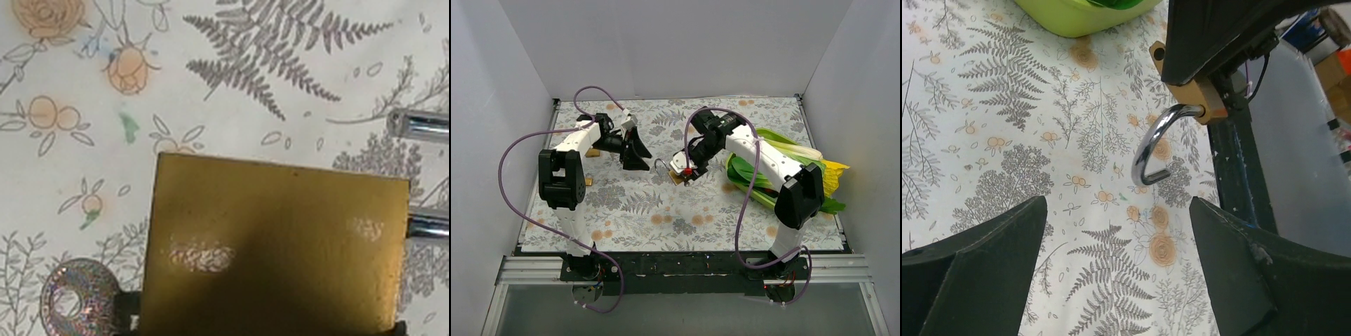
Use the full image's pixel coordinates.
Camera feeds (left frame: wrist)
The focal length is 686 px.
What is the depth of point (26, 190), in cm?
27.9
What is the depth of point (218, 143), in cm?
30.1
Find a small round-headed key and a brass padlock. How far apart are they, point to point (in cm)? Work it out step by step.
Small round-headed key: at (75, 307), depth: about 14.8 cm
Brass padlock: at (261, 321), depth: about 13.4 cm
Offset across the image: about 4.1 cm
Depth offset = 14.8 - 13.4 = 1.4 cm
Total distance = sqrt(offset across the image^2 + depth offset^2) = sqrt(4.1^2 + 1.4^2) = 4.3 cm
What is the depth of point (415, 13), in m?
0.320
